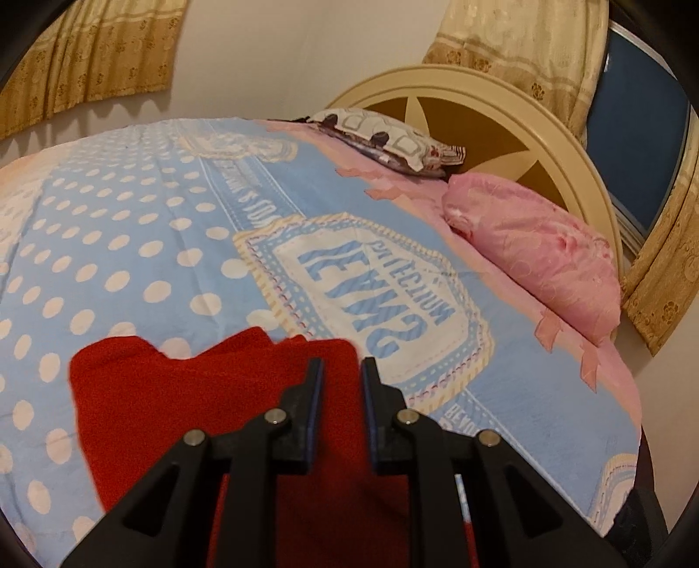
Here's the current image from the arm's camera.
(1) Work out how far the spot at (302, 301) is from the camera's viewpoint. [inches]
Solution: 10.8 in
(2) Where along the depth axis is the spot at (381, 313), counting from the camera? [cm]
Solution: 30.1 cm
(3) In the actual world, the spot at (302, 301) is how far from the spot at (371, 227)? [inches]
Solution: 8.9 in
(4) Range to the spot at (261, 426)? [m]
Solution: 0.072 m
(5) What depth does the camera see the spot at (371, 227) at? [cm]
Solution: 43.9 cm
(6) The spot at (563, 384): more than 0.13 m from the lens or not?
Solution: yep
